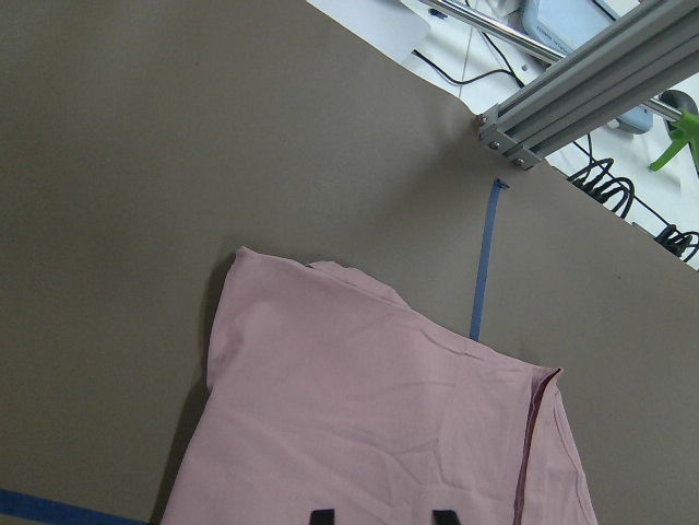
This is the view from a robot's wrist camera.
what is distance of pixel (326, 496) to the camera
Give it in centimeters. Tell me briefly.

The camera is 31.6 centimetres from pixel (326, 496).

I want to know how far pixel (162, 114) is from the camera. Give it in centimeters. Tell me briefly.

33.4 centimetres, roughly.

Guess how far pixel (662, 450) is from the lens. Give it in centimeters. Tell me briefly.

Roughly 50.1 centimetres.

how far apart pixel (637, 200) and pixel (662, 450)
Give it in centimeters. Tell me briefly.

Around 43.9 centimetres.

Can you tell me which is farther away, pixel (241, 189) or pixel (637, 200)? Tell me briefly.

Pixel (637, 200) is further away.

